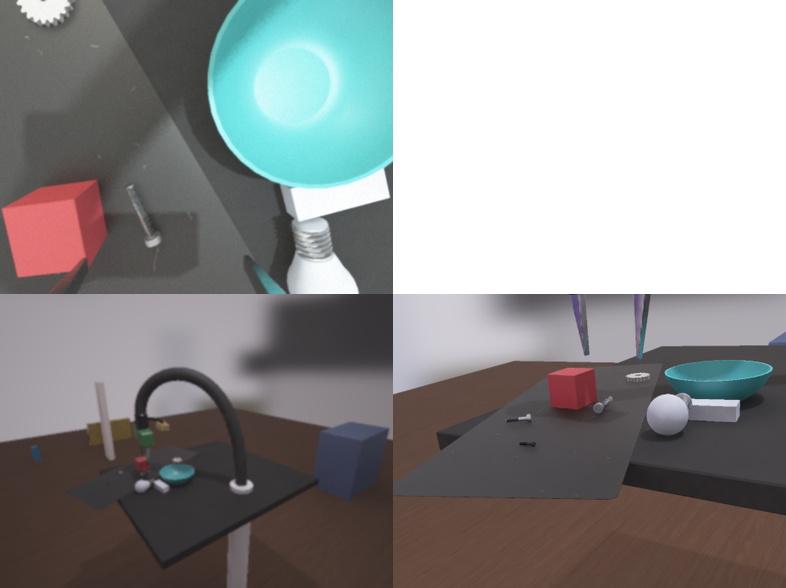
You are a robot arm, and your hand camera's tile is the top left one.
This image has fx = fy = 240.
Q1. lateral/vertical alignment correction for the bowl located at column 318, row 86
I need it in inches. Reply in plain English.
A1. 4.9 inches to the right and 4.3 inches up, then it's aligned.

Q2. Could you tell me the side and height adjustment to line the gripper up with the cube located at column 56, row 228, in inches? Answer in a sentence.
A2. Adjust 3.0 inches to the left and 0.3 inches up.

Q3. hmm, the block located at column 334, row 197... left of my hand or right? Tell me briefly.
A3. Right.

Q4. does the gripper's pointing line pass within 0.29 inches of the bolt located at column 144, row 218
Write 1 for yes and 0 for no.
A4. 0

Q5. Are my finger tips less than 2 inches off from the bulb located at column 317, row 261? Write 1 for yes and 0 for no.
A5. 0

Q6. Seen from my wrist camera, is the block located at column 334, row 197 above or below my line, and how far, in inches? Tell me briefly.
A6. Should be 0.9 inches up.

